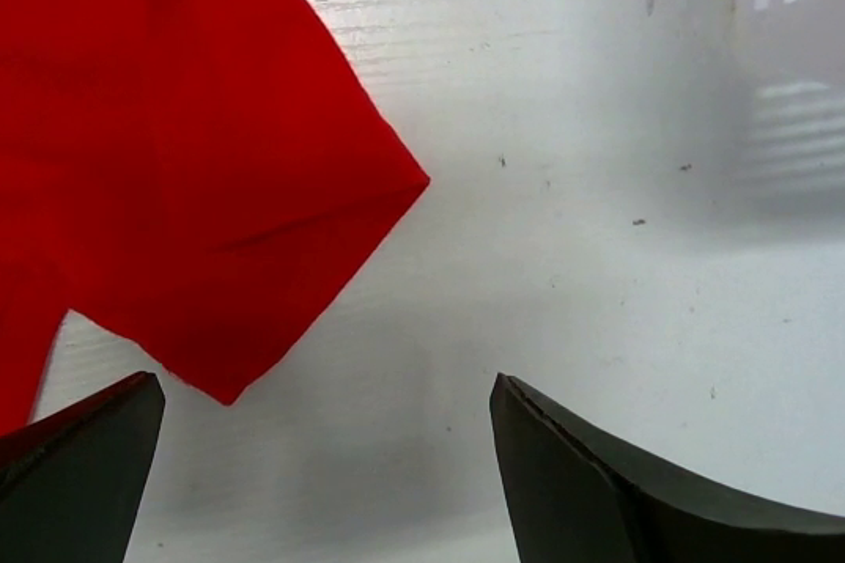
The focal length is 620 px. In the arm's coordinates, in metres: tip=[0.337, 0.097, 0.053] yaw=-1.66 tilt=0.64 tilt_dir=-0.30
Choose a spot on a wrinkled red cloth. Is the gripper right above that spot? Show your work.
Wrinkled red cloth: pixel (121, 123)
Going straight down, the gripper lands at: (309, 341)
Error right in the picture: about -0.050 m
Error up in the picture: about 0.064 m
Picture right, in the arm's axes = (cos(yaw), sin(yaw)) = (cos(-1.66), sin(-1.66)) = (-0.089, -0.996)
Picture up, in the arm's axes = (-sin(yaw), cos(yaw)) = (0.996, -0.089)
Move = error right * picture right + error up * picture up = -0.050 * (-0.089, -0.996) + 0.064 * (0.996, -0.089) = (0.068, 0.044) m
Goal = tip + move = (0.337, 0.097) + (0.068, 0.044) = (0.405, 0.141) m
Distance to move = sqrt(0.068^2 + 0.044^2) = 0.081 m
Lined up (within 0.02 m)? 0.081 >= 0.02, so no
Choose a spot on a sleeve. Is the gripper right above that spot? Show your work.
Sleeve: pixel (282, 175)
Going straight down, the gripper lands at: (309, 341)
Error right in the picture: about -0.009 m
Error up in the picture: about 0.050 m
Picture right, in the arm's axes = (cos(yaw), sin(yaw)) = (cos(-1.66), sin(-1.66)) = (-0.089, -0.996)
Picture up, in the arm's axes = (-sin(yaw), cos(yaw)) = (0.996, -0.089)
Move = error right * picture right + error up * picture up = -0.009 * (-0.089, -0.996) + 0.050 * (0.996, -0.089) = (0.051, 0.005) m
Goal = tip + move = (0.337, 0.097) + (0.051, 0.005) = (0.388, 0.102) m
Distance to move = sqrt(0.051^2 + 0.005^2) = 0.051 m
Lined up (within 0.02 m)? 0.051 >= 0.02, so no
